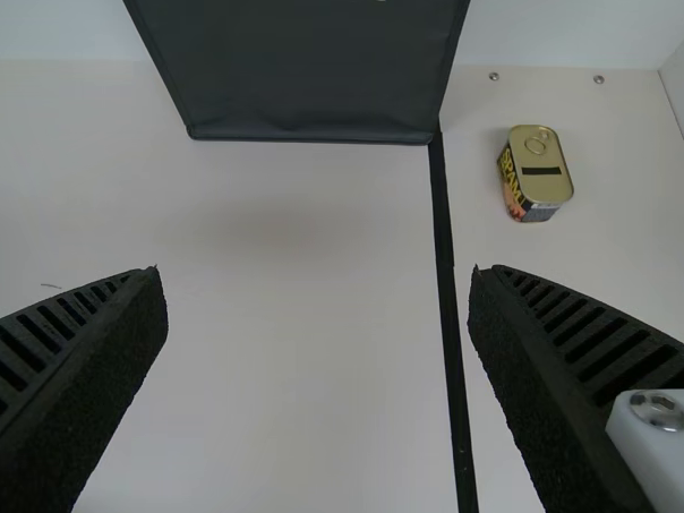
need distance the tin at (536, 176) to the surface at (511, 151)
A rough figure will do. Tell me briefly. Best guess: 0.04 m.
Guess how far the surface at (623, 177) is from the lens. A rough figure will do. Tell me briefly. Maybe 0.51 m.
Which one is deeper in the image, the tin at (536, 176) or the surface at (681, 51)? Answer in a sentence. The farther one is the surface at (681, 51).
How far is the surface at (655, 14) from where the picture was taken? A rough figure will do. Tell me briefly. 0.51 m.
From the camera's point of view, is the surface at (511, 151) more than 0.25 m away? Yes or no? yes
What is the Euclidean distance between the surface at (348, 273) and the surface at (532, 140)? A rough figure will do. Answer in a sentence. My estimate is 0.25 m.
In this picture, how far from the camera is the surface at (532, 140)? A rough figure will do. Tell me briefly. Somewhere near 0.48 m.
